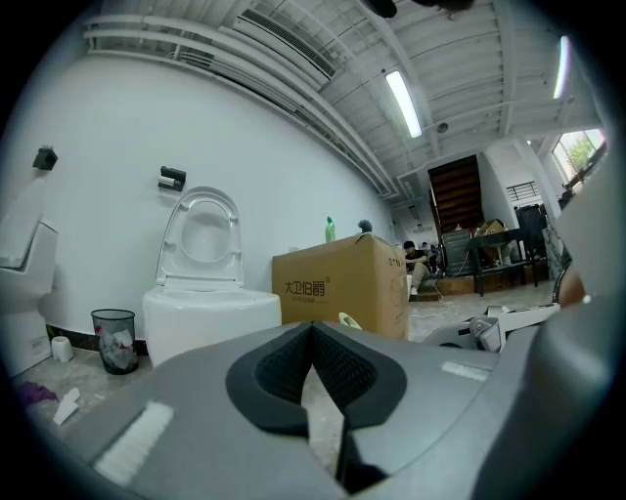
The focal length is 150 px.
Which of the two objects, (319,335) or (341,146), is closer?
(319,335)

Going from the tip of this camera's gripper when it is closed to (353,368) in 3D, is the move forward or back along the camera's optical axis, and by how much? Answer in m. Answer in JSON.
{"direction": "back", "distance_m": 0.046}

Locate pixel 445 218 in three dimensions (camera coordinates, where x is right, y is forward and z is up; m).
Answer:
(3.733, 3.401, 0.890)

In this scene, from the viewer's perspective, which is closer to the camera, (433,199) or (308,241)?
(308,241)

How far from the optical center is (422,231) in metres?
4.344

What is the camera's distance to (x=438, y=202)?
322.3 cm

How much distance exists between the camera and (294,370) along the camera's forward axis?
8.1 cm

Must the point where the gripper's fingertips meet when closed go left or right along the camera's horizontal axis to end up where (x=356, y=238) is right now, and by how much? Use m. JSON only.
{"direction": "right", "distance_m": 0.175}

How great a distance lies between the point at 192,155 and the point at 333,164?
6.360 ft

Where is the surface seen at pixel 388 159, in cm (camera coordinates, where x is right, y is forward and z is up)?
(162.1, 278.3, 198.2)

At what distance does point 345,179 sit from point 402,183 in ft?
6.256

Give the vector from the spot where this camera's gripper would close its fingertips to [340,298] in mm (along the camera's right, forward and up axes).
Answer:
(109, 544, -172)

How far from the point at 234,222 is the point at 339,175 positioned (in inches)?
80.37

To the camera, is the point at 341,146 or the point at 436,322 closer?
the point at 436,322

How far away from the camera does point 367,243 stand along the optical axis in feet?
1.985

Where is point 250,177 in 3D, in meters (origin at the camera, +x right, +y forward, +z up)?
(-0.549, 1.135, 0.616)

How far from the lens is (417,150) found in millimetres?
2422

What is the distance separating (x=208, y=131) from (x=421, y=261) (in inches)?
137.29

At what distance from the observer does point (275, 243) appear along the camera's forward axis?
3.988ft

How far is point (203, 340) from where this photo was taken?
6.98 inches

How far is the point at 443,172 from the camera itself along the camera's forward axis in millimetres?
2684

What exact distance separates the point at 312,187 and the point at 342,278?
136.2 centimetres

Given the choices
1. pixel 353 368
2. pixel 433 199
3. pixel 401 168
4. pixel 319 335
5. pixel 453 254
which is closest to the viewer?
pixel 353 368

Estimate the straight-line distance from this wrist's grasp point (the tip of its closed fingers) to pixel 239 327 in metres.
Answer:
0.193

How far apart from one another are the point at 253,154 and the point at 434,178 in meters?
4.001

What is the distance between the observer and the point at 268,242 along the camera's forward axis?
46.02 inches

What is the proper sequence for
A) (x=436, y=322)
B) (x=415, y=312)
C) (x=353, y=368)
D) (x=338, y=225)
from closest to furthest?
(x=353, y=368) → (x=436, y=322) → (x=415, y=312) → (x=338, y=225)
